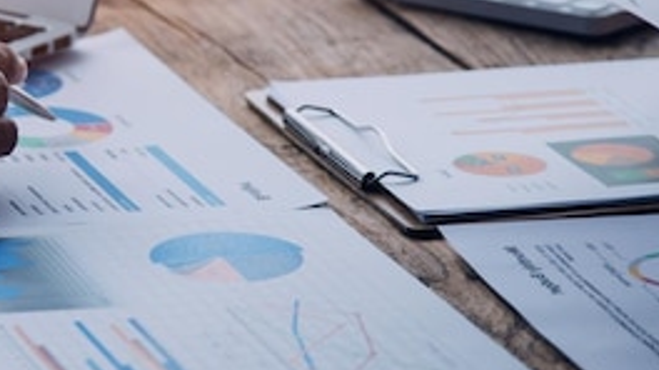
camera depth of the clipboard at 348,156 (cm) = 148.1
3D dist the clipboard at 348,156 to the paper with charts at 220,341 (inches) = 7.8
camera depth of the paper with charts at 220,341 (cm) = 131.0
